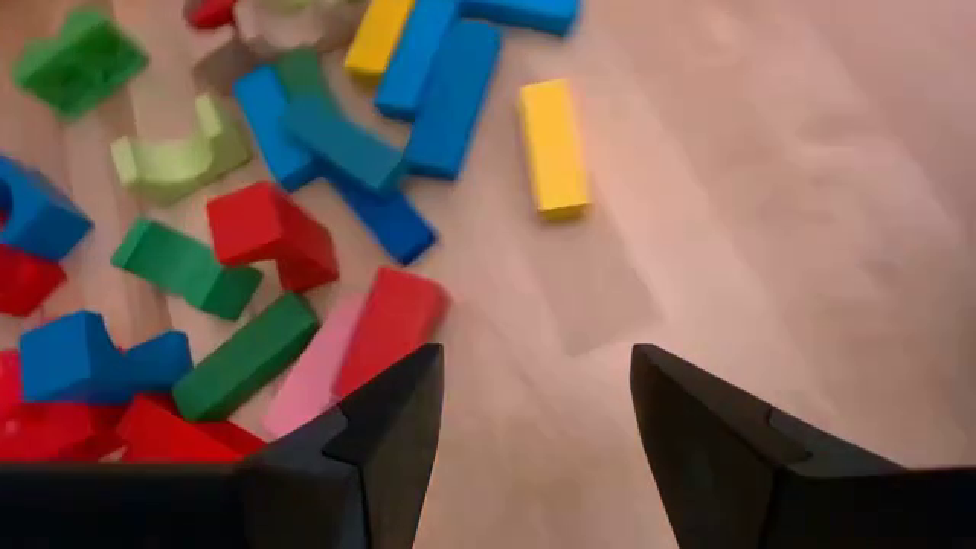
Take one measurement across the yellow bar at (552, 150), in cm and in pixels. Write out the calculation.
True size ≈ 2.7 cm
Opposite edges: (526, 155), (580, 146)
Size in the image = sqrt((580 - 526)^2 + (155 - 146)^2) = 55 px
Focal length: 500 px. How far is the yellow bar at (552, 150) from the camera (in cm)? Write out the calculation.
Distance = focal length * true size / size in the image = 500 * 2.7 / 55 = 24.5 cm
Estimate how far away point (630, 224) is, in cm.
24.4
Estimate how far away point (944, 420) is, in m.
0.203
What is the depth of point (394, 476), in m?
0.071
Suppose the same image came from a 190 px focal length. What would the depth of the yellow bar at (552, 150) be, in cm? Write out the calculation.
Distance = focal length * true size / size in the image = 190 * 2.7 / 55 = 9.3 cm
